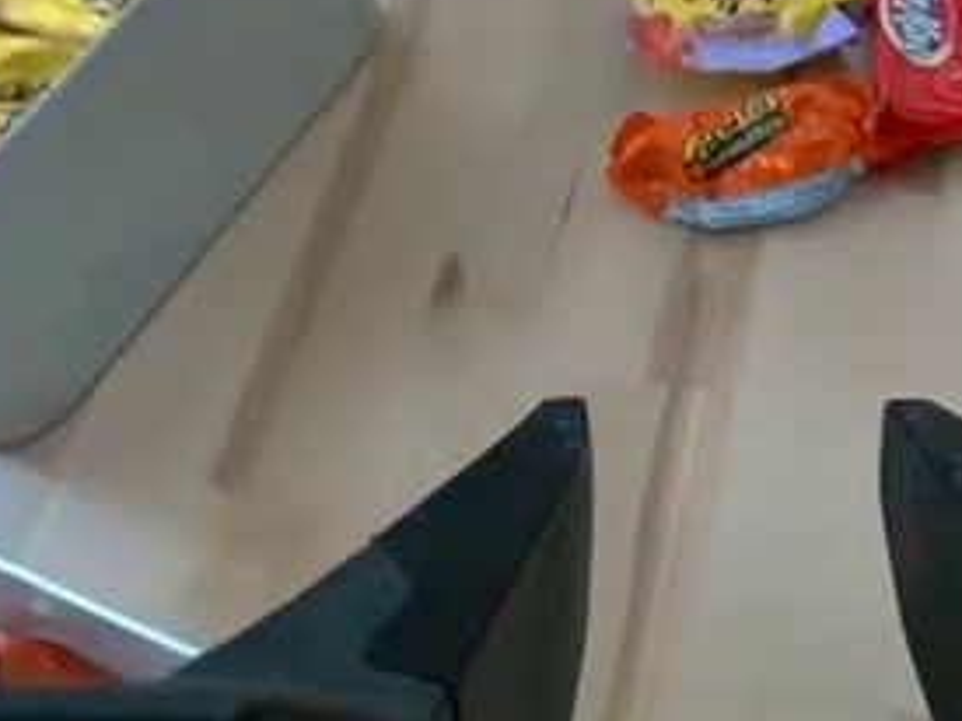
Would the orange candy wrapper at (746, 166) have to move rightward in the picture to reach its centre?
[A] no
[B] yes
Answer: A
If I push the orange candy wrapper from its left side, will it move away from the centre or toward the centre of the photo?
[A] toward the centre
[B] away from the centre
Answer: B
